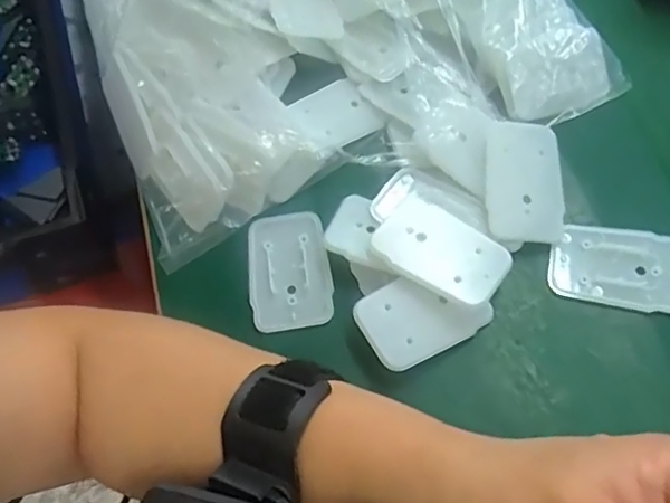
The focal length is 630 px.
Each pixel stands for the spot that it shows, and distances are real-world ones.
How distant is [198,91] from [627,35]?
0.967 feet

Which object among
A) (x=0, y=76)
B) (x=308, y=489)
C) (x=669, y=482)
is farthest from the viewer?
(x=0, y=76)

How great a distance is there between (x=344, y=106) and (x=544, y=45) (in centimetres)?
12.1

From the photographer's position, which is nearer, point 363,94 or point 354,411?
point 354,411

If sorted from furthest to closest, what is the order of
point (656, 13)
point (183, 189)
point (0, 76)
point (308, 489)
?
point (0, 76), point (656, 13), point (183, 189), point (308, 489)

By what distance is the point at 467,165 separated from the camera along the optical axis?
345 mm

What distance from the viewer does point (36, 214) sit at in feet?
1.79

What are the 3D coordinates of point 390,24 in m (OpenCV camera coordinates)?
(0.034, -0.138, 0.381)

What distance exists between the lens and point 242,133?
1.148ft

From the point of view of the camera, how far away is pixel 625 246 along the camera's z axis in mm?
333

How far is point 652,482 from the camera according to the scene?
178 millimetres

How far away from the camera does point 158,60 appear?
1.160 ft

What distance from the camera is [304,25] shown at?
387mm

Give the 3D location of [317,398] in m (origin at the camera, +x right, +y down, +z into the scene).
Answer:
(-0.007, 0.056, 0.242)

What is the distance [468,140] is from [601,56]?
10.1 centimetres

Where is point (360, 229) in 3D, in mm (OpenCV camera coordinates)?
(14, -12, 344)

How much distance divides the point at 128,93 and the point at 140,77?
0.01 meters

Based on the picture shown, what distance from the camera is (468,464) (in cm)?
20.1

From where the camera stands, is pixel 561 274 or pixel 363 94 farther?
pixel 363 94

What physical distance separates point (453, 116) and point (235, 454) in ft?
0.70

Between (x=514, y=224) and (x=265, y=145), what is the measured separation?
0.14 m

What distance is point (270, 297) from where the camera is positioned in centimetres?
34.4

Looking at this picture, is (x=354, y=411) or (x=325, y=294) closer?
(x=354, y=411)
